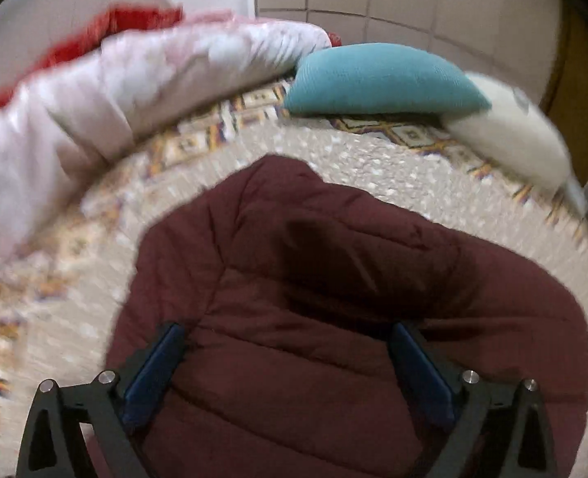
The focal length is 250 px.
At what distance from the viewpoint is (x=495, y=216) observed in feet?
0.919

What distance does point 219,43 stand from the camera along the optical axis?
0.403 metres

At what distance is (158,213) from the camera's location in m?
0.270

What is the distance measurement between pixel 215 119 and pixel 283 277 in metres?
0.434

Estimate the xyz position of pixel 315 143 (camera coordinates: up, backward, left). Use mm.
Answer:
(144, -361, -33)

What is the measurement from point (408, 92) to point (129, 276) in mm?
514

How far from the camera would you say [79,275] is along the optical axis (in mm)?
210

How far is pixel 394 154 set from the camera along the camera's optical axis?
354mm

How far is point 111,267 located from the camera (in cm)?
21.9

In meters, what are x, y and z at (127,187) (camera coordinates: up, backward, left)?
(0.081, -0.316, 0.252)

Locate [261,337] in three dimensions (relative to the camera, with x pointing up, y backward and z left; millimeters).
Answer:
(-49, -118, 16)

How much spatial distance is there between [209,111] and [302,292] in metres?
0.497

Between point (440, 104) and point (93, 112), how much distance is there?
61.2 centimetres

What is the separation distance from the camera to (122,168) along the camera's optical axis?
35.0 centimetres

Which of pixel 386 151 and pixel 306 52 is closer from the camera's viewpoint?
pixel 386 151

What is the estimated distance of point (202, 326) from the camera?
12.4 centimetres

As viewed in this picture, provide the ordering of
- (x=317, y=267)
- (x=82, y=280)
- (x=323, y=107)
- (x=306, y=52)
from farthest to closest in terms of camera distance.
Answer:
(x=306, y=52)
(x=323, y=107)
(x=82, y=280)
(x=317, y=267)

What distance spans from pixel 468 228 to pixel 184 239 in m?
0.310

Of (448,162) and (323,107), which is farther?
(323,107)

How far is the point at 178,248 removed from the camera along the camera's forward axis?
15.4 cm

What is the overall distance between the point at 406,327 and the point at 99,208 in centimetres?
39.4

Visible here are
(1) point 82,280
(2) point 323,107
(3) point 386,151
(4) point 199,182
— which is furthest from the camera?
(2) point 323,107

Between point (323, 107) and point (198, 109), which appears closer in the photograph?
point (323, 107)
